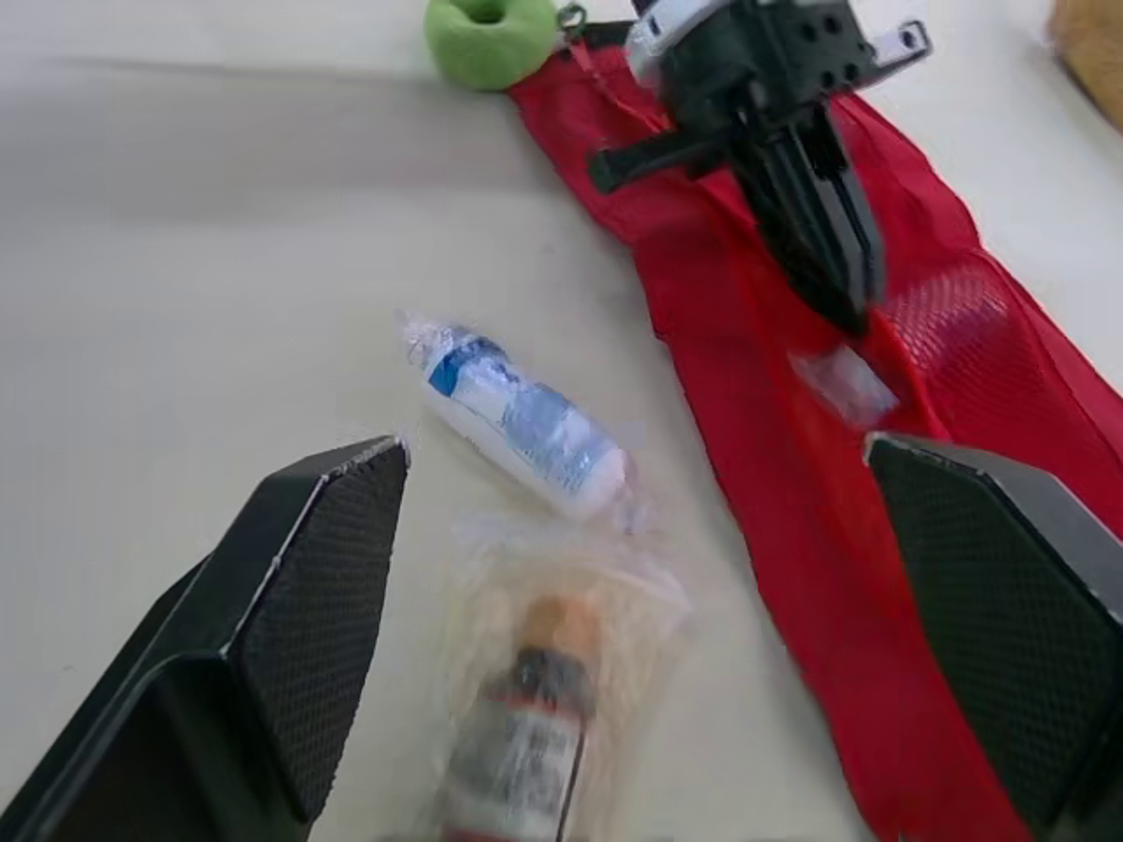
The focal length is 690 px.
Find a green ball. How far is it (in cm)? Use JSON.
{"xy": [490, 37], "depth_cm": 28.3}
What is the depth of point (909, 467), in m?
0.09
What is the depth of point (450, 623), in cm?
17.9
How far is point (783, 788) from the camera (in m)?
0.18
